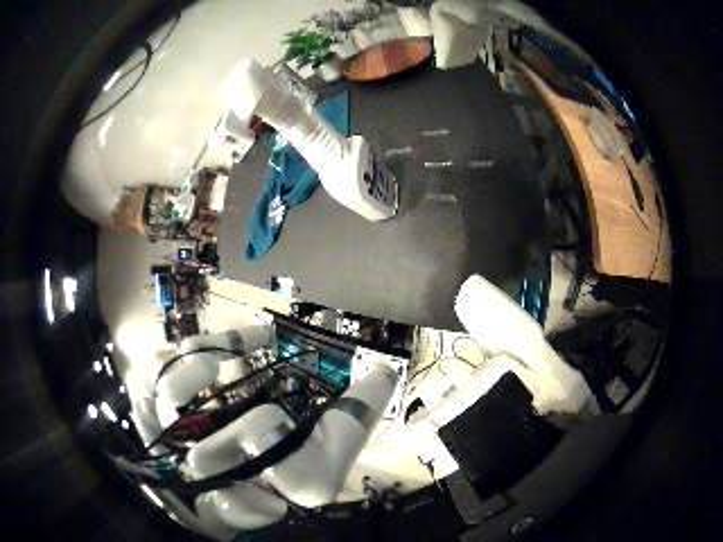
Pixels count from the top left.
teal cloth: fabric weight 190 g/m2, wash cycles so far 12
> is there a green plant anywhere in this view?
Yes, there's a leafy green plant near the top.
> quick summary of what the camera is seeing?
A round fisheye view of a cluttered indoor space with white robot arm parts, a dark grey surface with a teal cloth on it, and wooden furniture around the edges.
> Which of the point at (453,226) or the point at (328,145) is the shorter distance from the camera?
The point at (328,145)
> Measure the straight-line distance from the point at (328,145) to the point at (453,226). I need it in centimetres.
21.2 centimetres
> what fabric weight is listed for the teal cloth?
The teal cloth's fabric weight is listed as 190 g/m2.
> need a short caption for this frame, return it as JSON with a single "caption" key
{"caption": "Fisheye view of a cluttered room with white robot arms and a teal cloth"}
> When you look at this picture and think about how far things are from the camera, which would you say is nearer, pixel (439,172) or pixel (218,202)?
Pixel (439,172)
> Please report the distance between the lens and the teal cloth at (279,197). I need it in centimetres.
40.2 centimetres
